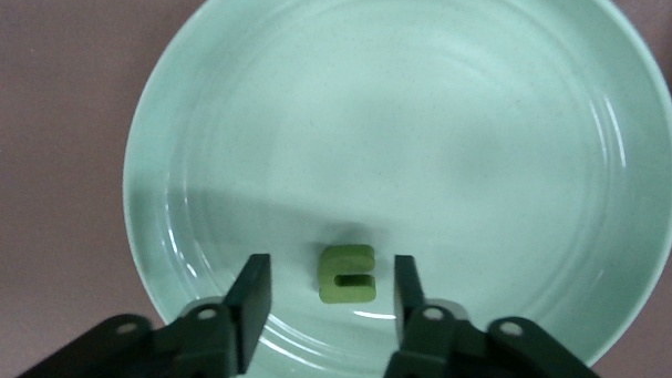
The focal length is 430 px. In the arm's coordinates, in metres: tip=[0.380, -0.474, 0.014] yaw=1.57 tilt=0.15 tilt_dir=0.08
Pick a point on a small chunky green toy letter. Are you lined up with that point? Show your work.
Small chunky green toy letter: pixel (345, 274)
Spot straight below the gripper: (332, 277)
Offset right in the picture ≈ 0.006 m
Offset up in the picture ≈ 0.001 m
Picture right, in the arm's axes = (cos(yaw), sin(yaw)) = (cos(1.57), sin(1.57)) = (0.001, 1.000)
Picture up, in the arm's axes = (-sin(yaw), cos(yaw)) = (-1.000, 0.001)
Move = offset right × picture right + offset up × picture up = 0.006 × (0.001, 1.000) + 0.001 × (-1.000, 0.001) = (-0.001, 0.006) m
Target = tip + move = (0.380, -0.474) + (-0.001, 0.006) = (0.379, -0.468) m
Distance to move = √((-0.001)² + 0.006²) = 0.006 m
Lined up (within 0.02 m)? 0.006 < 0.02, so yes
